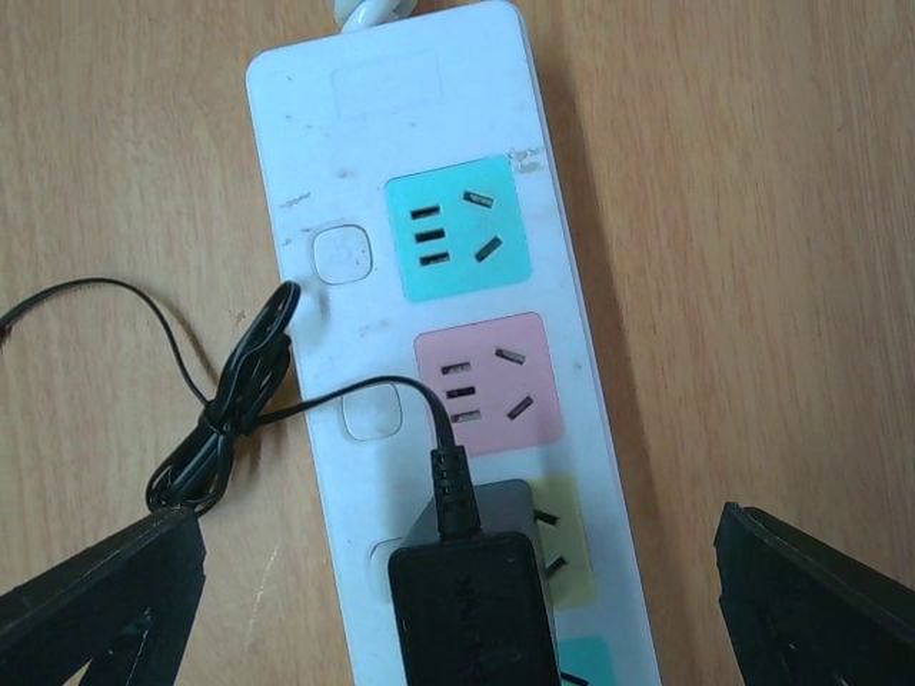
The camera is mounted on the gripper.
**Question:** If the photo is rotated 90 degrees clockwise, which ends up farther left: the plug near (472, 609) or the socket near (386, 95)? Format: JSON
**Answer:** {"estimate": "the plug"}

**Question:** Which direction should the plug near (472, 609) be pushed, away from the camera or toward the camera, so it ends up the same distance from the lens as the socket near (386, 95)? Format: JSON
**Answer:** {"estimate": "away from the camera"}

